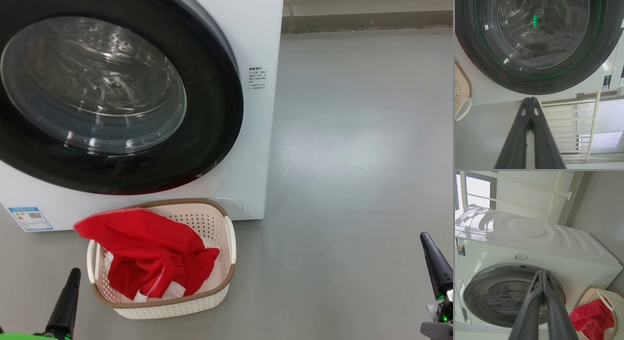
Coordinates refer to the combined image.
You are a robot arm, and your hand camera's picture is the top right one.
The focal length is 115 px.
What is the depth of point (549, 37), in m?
0.40
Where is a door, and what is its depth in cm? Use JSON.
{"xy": [530, 77], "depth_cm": 42.5}
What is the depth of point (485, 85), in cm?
49.2
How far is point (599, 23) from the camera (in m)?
0.31
